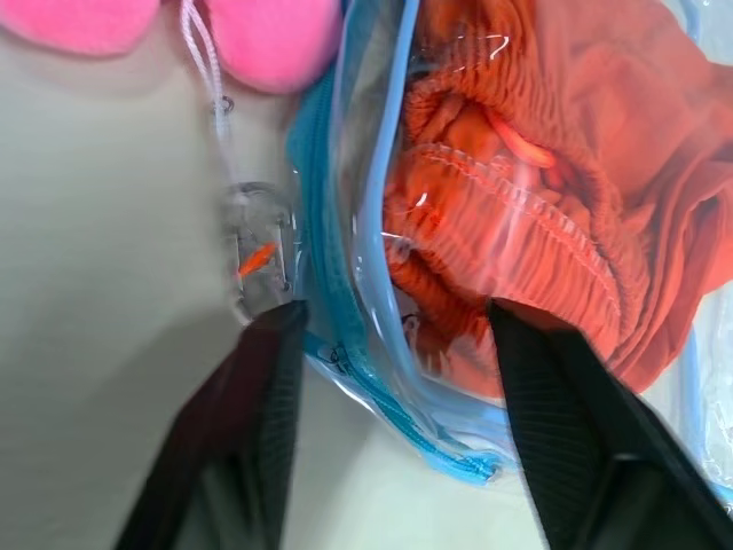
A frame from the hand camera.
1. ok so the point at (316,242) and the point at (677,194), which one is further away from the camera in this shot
point at (677,194)
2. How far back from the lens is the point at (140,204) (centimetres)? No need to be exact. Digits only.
10
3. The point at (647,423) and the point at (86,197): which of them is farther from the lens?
point at (86,197)
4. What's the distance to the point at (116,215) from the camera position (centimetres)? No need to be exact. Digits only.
10
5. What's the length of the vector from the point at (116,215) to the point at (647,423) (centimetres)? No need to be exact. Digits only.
11
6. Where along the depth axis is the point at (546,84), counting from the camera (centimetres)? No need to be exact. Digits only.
11
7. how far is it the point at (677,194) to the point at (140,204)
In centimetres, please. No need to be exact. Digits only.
16
